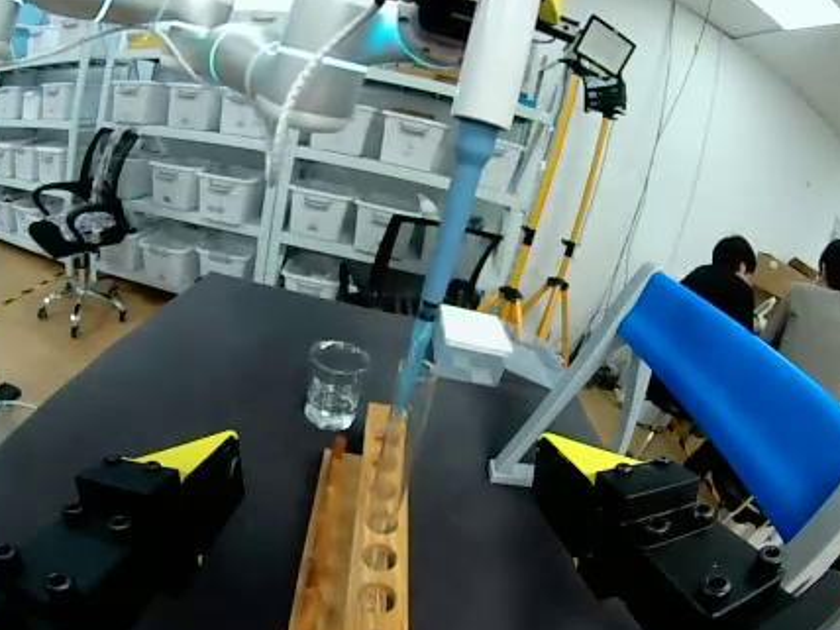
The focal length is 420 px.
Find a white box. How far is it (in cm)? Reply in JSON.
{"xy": [411, 138], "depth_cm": 173.6}
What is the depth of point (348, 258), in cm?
206.4
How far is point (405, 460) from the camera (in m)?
0.215
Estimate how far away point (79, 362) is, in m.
1.420
